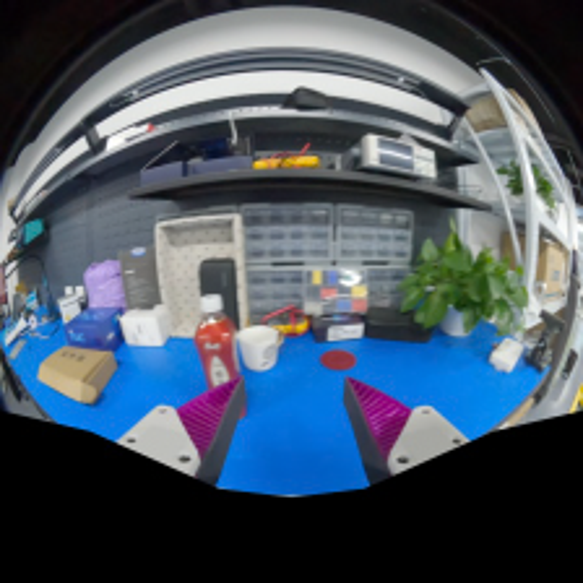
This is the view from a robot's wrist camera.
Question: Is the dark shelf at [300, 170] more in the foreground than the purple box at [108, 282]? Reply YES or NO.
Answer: YES

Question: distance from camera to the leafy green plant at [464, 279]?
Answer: Approximately 51.0 cm

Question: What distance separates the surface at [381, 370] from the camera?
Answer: Approximately 48.5 cm

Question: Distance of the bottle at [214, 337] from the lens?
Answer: Approximately 30.3 cm

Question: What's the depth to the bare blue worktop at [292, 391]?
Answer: Approximately 43.6 cm

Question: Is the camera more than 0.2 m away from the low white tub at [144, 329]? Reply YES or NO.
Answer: YES

